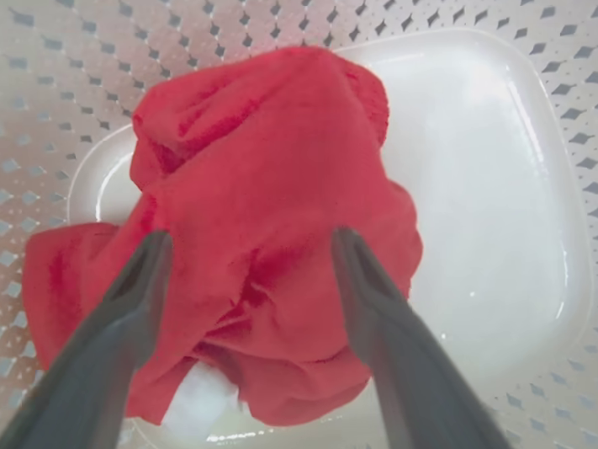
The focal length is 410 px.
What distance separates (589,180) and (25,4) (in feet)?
0.849

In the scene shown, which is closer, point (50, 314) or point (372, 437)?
point (50, 314)

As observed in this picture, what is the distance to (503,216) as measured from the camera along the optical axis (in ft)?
0.780

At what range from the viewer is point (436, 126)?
229mm

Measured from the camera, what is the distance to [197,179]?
132 mm

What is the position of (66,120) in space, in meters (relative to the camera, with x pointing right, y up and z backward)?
(-0.097, 0.043, -0.165)

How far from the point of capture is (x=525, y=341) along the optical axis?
0.241m

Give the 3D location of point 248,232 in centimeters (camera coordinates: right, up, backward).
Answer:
(-1.6, -0.3, -13.3)

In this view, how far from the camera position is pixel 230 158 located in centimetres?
13.5

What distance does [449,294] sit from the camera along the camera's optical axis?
0.779 feet

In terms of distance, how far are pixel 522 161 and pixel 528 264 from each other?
0.057 m

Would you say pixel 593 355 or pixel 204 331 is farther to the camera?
pixel 593 355

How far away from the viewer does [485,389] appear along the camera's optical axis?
230 millimetres

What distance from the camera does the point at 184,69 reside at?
0.179 meters

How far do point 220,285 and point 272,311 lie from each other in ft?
0.066

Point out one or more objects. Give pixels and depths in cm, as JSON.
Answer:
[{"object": "red fabric", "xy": [265, 202], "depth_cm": 13.4}]

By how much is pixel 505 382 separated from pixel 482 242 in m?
0.075
